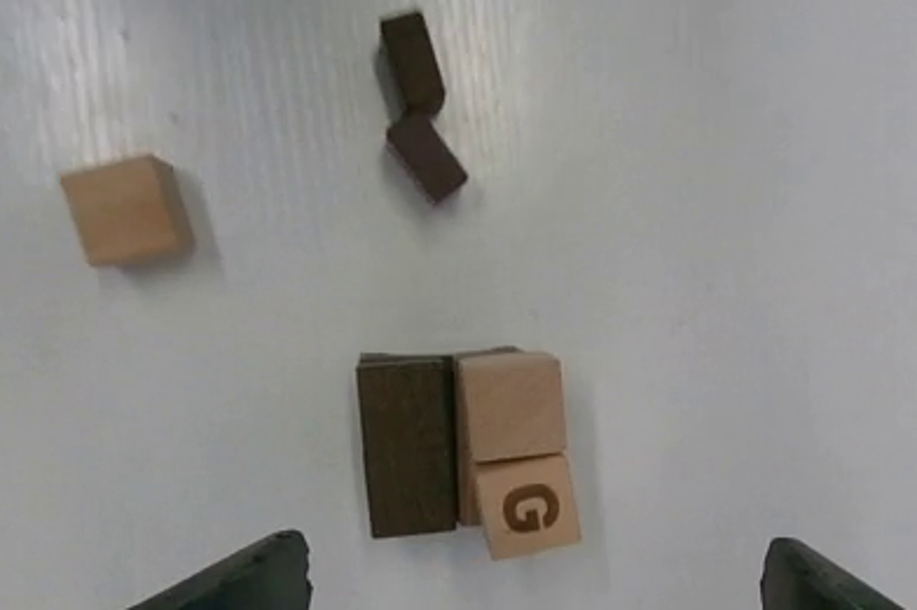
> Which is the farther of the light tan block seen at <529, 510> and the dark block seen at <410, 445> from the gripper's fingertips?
dark block
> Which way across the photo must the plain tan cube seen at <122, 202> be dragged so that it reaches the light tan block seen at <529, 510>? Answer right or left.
right
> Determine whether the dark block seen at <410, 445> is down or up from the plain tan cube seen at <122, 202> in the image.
down
